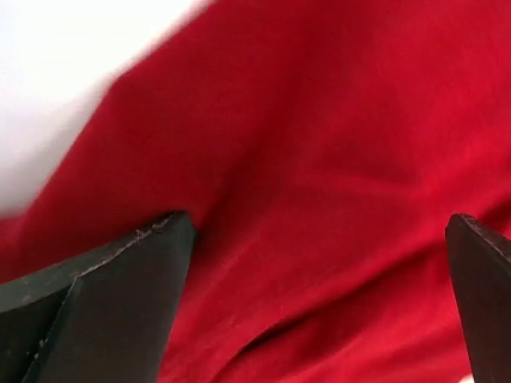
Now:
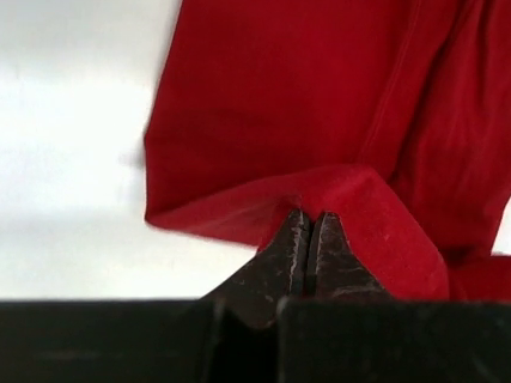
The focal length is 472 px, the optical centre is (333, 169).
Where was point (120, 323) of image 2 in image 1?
on the gripper
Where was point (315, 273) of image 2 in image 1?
on the gripper
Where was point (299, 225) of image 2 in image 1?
on the gripper
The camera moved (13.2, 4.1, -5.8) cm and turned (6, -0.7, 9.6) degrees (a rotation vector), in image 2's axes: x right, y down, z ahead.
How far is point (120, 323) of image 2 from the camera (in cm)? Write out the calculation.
Match in image 1: it moves with the camera, so can't triangulate
Depth ~ 3.3 cm
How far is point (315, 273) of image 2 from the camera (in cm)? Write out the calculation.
Match in image 1: it moves with the camera, so can't triangulate
Depth ~ 9.3 cm
